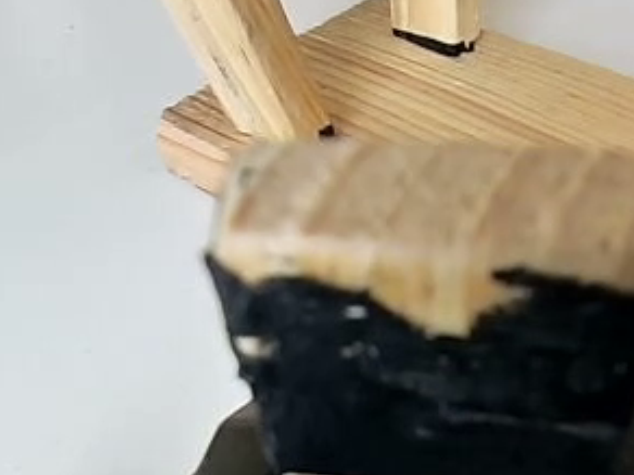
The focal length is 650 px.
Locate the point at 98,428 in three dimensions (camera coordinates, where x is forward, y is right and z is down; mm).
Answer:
(176, -56, 50)

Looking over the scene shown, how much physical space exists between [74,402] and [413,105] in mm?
149

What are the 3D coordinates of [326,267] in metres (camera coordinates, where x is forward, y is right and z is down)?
(0.050, 0.001, 0.002)

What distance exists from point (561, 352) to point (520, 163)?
15 millimetres

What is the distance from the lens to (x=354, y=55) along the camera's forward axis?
0.27 m

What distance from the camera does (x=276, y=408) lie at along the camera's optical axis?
0.06 meters

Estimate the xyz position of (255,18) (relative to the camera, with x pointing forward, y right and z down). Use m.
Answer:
(0.215, -0.017, -0.064)

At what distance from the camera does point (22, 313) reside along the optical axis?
0.679 feet

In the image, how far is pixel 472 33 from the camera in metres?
0.27

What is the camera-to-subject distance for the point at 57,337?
0.20 metres

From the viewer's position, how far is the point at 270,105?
0.23 m

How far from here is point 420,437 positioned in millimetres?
53

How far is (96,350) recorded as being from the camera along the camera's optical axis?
7.69 inches

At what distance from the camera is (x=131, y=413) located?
0.18 metres

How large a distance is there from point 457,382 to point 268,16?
0.19 metres
